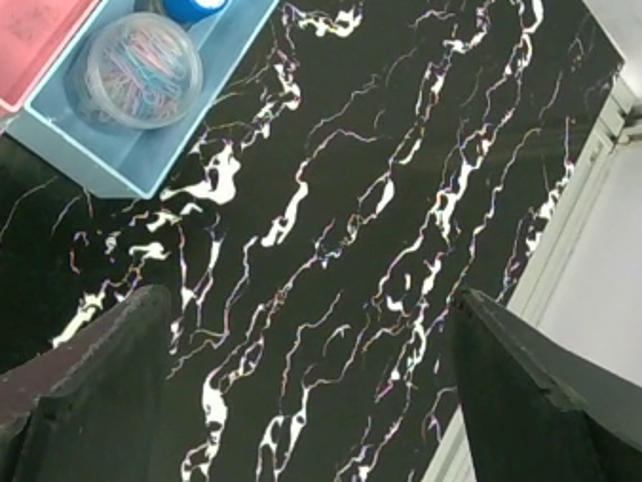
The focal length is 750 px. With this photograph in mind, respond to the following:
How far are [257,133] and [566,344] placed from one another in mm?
344

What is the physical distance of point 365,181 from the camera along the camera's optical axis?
0.526 metres

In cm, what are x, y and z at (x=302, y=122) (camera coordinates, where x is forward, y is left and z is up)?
(49.8, 1.2, 8.0)

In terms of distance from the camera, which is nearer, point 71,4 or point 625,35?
point 71,4

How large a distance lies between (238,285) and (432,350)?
16.9 centimetres

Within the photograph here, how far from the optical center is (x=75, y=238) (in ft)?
1.365

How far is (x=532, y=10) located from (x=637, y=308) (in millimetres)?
265

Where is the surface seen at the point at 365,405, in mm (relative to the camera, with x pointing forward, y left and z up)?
(525, -31, -114)

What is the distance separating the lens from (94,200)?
0.422 metres

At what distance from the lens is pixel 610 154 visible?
71.8 centimetres

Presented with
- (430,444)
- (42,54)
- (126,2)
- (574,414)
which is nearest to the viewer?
(574,414)

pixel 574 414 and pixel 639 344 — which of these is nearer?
pixel 574 414

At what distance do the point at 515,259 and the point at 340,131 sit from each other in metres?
0.195

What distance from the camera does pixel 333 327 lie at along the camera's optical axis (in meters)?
0.511

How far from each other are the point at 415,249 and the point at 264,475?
0.191 meters

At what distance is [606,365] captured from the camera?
0.608m

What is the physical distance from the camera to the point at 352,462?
0.519m

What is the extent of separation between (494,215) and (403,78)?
0.446 feet

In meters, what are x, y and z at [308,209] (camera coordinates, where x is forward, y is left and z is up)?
(0.501, 0.008, 0.021)

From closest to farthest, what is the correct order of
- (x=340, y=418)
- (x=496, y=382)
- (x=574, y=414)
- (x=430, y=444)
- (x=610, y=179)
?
(x=574, y=414)
(x=496, y=382)
(x=340, y=418)
(x=430, y=444)
(x=610, y=179)

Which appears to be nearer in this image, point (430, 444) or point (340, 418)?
point (340, 418)

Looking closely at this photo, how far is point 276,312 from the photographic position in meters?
0.487

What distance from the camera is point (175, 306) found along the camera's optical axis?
1.473 ft
